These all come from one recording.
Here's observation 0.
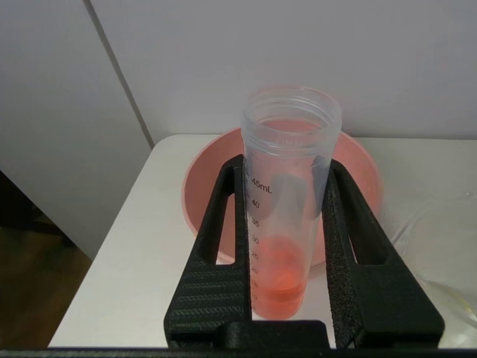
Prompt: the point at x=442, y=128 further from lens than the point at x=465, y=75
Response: Yes

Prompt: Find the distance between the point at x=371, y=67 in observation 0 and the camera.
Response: 0.305 m

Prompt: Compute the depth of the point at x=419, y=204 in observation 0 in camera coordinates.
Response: 0.299 m

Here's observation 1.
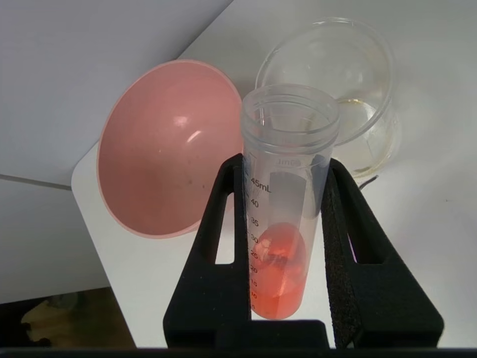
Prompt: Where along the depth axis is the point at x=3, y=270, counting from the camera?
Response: 0.549 m

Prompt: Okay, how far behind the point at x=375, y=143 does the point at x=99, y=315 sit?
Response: 1.084 m

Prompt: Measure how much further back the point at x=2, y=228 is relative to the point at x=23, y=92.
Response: 0.140 m

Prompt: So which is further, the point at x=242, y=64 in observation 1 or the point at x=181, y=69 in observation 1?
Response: The point at x=242, y=64 in observation 1

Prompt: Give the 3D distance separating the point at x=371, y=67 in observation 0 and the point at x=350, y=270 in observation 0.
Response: 0.283 m

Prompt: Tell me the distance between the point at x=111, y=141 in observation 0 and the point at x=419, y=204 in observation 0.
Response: 0.396 m

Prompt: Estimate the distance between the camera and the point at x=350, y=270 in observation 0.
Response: 0.075 m

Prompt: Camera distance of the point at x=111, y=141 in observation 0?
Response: 0.462 m

